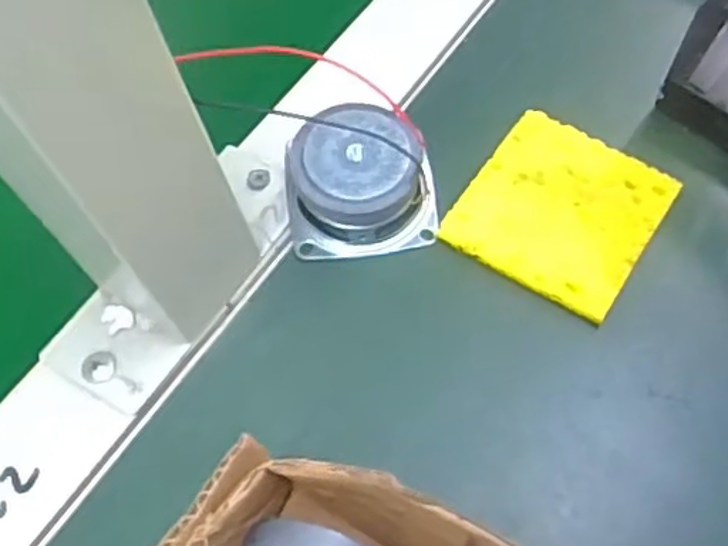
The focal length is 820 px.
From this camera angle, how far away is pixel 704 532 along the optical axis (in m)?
0.25

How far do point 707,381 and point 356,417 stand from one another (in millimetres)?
119

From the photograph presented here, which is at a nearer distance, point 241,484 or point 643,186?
point 241,484

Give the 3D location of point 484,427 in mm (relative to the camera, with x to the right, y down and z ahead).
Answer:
(42, 53, 279)

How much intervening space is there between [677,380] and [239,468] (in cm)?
14.7

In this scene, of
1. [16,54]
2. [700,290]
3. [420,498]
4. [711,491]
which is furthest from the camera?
[700,290]

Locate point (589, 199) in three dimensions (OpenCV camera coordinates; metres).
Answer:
(0.082, -0.027, 0.291)

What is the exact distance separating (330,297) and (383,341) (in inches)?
0.92

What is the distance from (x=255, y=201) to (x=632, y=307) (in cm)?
14.0

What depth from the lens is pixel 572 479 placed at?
0.878 ft

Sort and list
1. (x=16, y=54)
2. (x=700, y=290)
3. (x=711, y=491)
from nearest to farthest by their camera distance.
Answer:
(x=16, y=54) < (x=711, y=491) < (x=700, y=290)

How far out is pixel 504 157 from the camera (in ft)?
0.98

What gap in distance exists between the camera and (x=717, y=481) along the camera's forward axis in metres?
0.25

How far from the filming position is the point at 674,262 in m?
0.28

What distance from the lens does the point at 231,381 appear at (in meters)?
0.28

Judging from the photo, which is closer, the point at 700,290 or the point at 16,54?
the point at 16,54

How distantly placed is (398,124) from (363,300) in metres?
0.06

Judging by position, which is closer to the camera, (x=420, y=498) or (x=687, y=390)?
(x=420, y=498)

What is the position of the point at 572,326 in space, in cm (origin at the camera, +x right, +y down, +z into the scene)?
(7.2, 1.8, 27.6)

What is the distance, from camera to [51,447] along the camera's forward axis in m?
0.27

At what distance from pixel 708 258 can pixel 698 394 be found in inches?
2.09

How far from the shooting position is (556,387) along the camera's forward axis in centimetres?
27.5

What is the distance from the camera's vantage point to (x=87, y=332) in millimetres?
289
